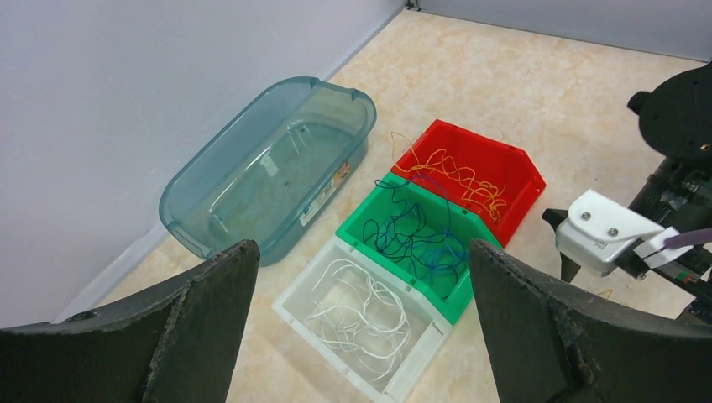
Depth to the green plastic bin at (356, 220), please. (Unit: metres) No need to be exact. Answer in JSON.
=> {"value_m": 0.48}
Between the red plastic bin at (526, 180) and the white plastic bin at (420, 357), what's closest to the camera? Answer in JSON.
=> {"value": "white plastic bin"}
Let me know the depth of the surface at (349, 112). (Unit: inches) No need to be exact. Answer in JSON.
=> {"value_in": 26}
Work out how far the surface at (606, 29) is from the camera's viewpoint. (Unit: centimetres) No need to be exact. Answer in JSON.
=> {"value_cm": 72}
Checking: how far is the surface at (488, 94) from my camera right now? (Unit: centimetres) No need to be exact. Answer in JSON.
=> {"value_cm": 67}
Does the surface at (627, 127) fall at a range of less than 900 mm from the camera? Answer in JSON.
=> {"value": true}
